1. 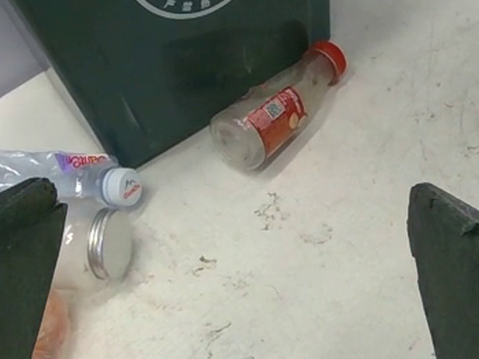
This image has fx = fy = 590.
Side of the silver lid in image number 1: left.
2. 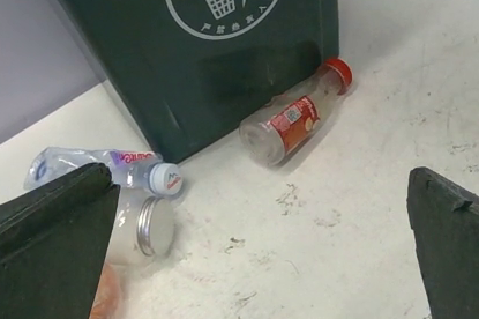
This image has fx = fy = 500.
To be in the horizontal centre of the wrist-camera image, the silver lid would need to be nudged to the right.
